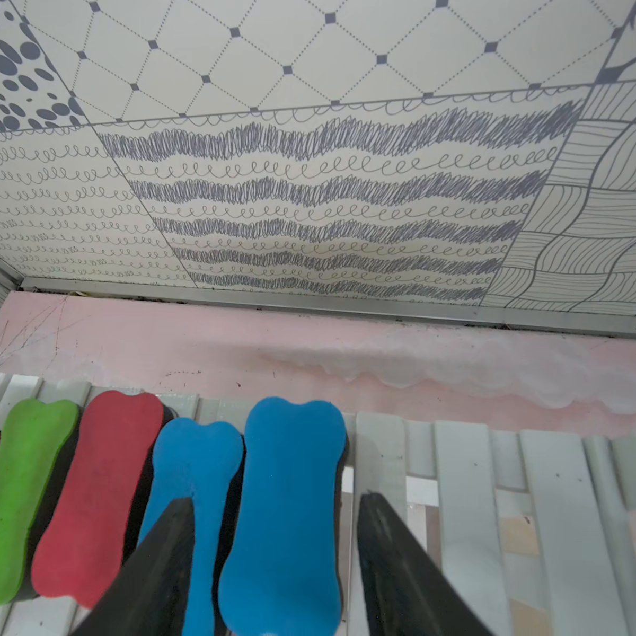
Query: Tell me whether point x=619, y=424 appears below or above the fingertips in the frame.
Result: Point x=619, y=424 appears above the fingertips in the frame.
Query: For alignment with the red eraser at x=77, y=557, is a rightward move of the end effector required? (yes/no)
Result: No
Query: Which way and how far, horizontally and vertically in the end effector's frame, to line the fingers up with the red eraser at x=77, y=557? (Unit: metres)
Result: Move the gripper 0.071 m to the left and 0.044 m down.
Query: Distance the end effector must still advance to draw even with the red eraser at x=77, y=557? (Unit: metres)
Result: About 0.015 m.
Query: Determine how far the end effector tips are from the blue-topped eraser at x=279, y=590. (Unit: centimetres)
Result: About 3.6 cm straight-line.
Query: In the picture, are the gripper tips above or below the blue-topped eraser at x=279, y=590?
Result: The gripper tips appear above the blue-topped eraser at x=279, y=590 in the picture.
